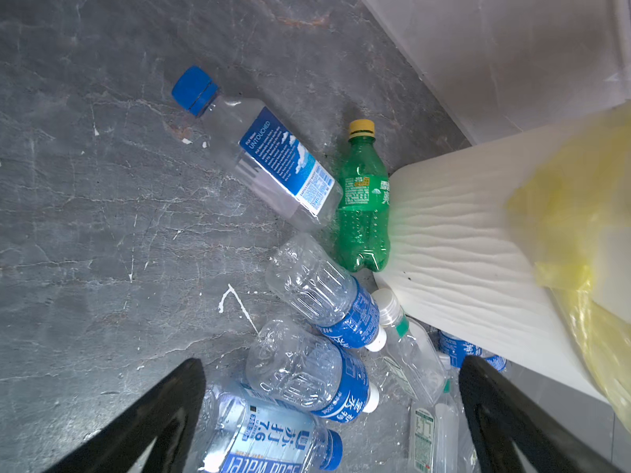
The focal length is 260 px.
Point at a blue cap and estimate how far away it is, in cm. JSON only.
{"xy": [196, 89], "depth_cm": 19.6}
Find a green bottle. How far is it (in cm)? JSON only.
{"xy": [364, 179], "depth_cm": 28.5}
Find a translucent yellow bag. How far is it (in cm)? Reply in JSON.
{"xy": [627, 178], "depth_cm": 16.3}
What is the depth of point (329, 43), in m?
0.318
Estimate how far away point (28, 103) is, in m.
0.174
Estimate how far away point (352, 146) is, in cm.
31.2
